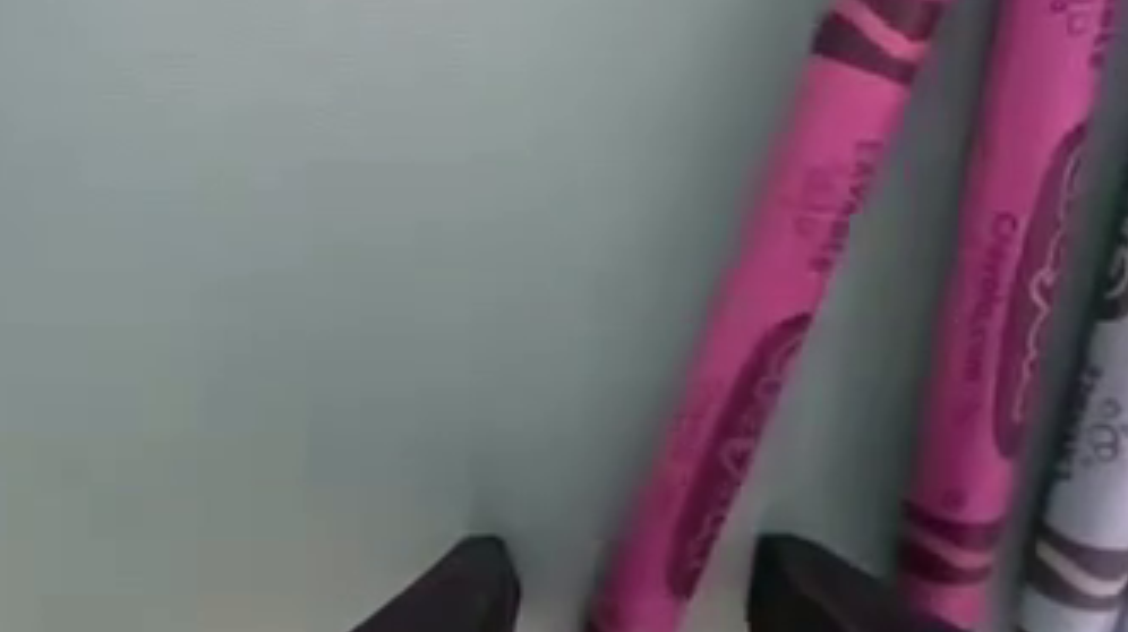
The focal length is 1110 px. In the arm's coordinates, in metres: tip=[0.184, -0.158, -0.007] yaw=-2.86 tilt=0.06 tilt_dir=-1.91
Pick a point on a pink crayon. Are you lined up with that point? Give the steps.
Pink crayon: pixel (755, 409)
Where the gripper would land: (634, 593)
Offset right in the picture ≈ 0.010 m
Offset up in the picture ≈ 0.022 m
Picture right, in the arm's axes = (cos(yaw), sin(yaw)) = (cos(-2.86), sin(-2.86)) = (-0.961, -0.278)
Picture up, in the arm's axes = (-sin(yaw), cos(yaw)) = (0.278, -0.961)
Move = offset right × picture right + offset up × picture up = 0.010 × (-0.961, -0.278) + 0.022 × (0.278, -0.961) = (-0.003, -0.024) m
New position = tip + move = (0.184, -0.158) + (-0.003, -0.024) = (0.181, -0.182) m
Length of the move = √((-0.003)² + (-0.024)²) = 0.024 m
Lined up (within 0.02 m)? 0.024 ≥ 0.02, so no
